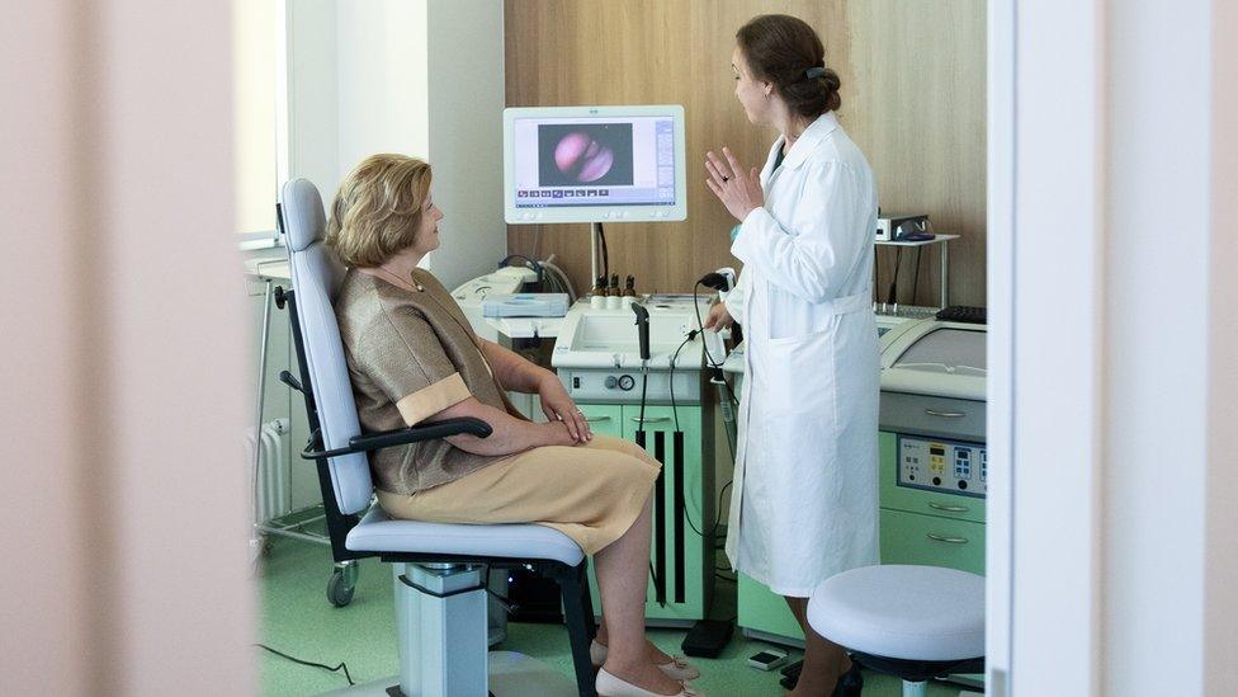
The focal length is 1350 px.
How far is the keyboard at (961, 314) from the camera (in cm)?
341.0
